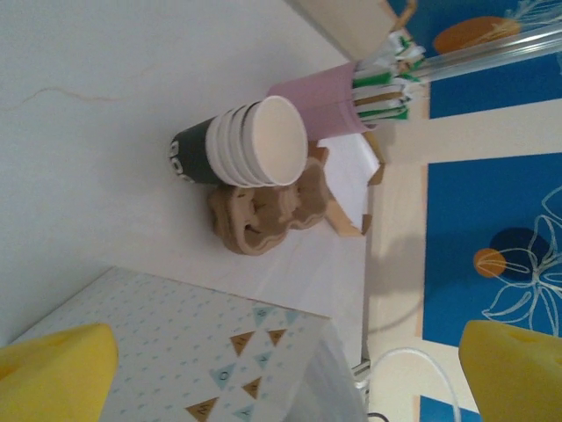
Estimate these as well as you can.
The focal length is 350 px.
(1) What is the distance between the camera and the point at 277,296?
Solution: 58.4 cm
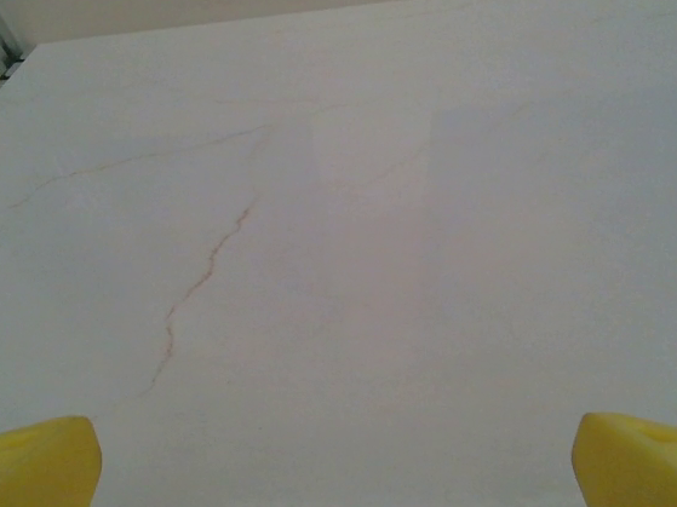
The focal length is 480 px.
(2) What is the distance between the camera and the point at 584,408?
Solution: 15.3 cm
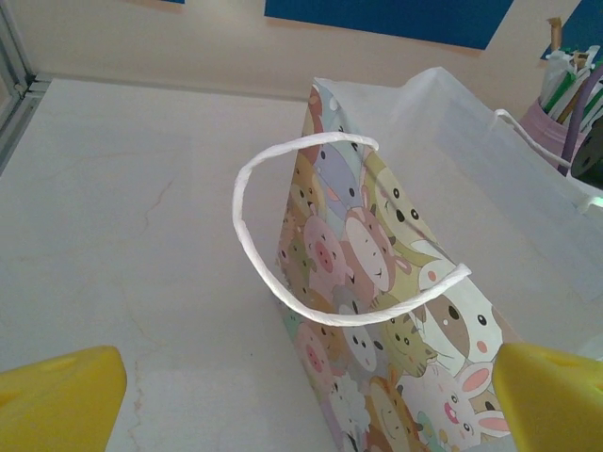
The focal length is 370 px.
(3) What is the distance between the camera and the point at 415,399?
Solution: 19.8 cm
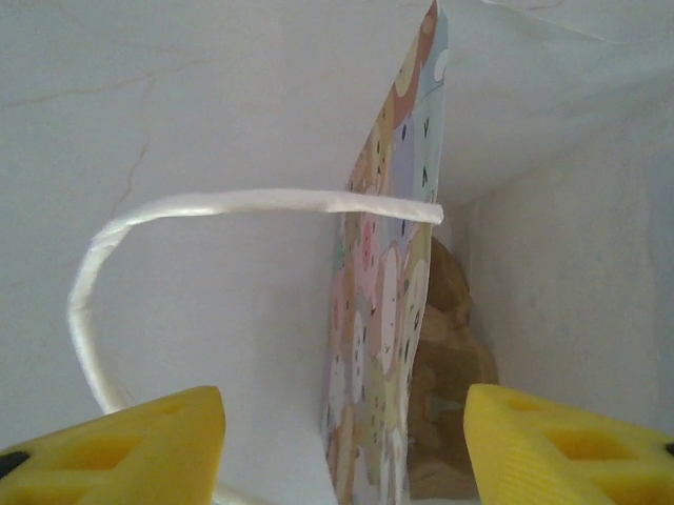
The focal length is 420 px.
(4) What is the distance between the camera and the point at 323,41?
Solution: 40.3 cm
